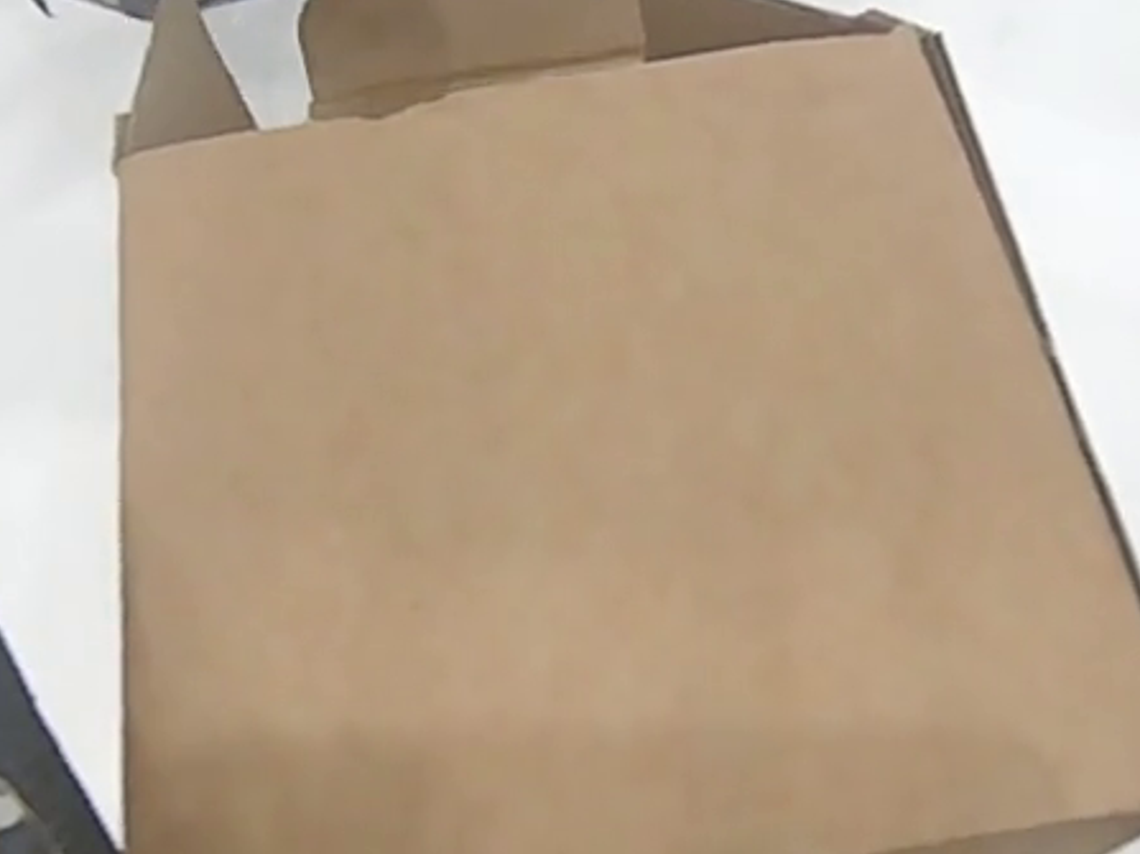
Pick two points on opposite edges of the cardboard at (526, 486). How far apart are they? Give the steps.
Real size ≈ 8.1 cm
Edge pixels: (123, 546), (1069, 406)
Apparent size = √((1069 - 123)² + (546 - 406)²) = 956 px
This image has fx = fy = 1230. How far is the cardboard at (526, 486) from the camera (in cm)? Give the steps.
Depth = focal length · real size / apparent size = 1230 · 8.1 / 956 = 10.4 cm
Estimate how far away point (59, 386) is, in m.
0.205
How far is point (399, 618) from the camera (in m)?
0.098
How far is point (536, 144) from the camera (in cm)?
11.8
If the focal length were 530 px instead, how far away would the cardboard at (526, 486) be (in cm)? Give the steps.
Depth = focal length · real size / apparent size = 530 · 8.1 / 956 = 4.5 cm
